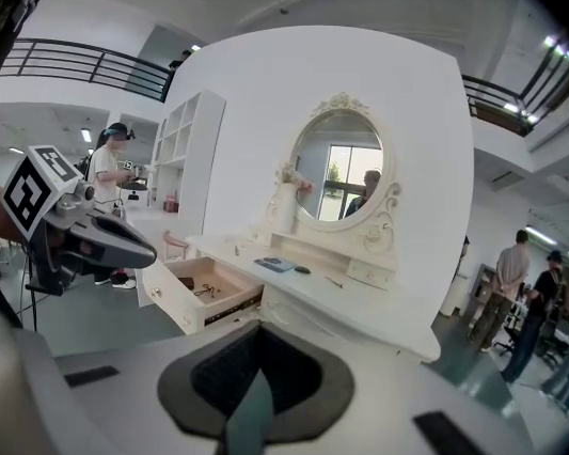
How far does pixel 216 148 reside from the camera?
129.4 centimetres

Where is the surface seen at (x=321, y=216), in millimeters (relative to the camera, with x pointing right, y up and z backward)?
(189, 58, -816)

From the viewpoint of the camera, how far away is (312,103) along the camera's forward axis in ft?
2.698

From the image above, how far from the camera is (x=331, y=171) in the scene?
0.802 metres

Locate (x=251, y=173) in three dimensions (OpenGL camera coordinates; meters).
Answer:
(-0.216, 0.366, -1.050)

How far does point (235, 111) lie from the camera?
1.177 metres

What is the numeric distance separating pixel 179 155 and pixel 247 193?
82.8 cm

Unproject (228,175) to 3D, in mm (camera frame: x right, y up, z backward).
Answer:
(-420, 408, -1179)

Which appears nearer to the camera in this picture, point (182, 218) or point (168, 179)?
point (182, 218)

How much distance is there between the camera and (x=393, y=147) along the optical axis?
24.84 inches

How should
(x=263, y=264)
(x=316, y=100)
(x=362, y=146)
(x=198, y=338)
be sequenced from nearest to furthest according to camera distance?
1. (x=198, y=338)
2. (x=263, y=264)
3. (x=362, y=146)
4. (x=316, y=100)

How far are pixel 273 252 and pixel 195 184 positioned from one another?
975 millimetres

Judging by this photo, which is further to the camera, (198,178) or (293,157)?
(198,178)

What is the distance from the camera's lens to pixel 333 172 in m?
0.796

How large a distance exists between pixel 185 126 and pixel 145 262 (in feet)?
5.001

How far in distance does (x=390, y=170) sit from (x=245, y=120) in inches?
41.36

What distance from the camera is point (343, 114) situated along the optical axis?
29.52 inches

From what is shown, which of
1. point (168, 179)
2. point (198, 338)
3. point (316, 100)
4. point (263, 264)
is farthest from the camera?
point (168, 179)

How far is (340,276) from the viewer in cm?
59.2

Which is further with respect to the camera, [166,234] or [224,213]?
[224,213]

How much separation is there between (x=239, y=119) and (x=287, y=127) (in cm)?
51.5

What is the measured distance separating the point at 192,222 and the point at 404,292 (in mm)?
1495

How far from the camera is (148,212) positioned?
1225mm
